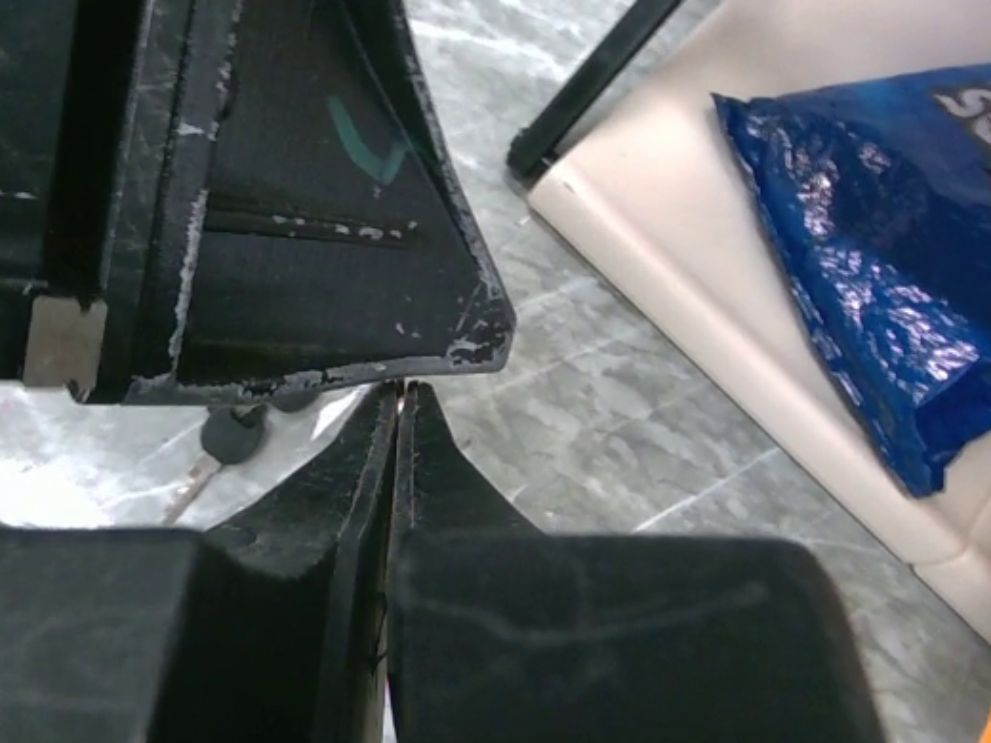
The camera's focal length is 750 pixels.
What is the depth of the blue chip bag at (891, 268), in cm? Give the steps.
Physical size: about 17.4 cm
Opposite edges: (869, 83), (918, 493)
Apparent size = sqrt((918 - 869)^2 + (493 - 83)^2) = 413 px
Depth = focal length * physical size / apparent size = 750 * 17.4 / 413 = 31.6 cm
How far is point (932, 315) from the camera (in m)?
0.277
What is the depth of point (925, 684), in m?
0.312
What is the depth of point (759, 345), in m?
0.310
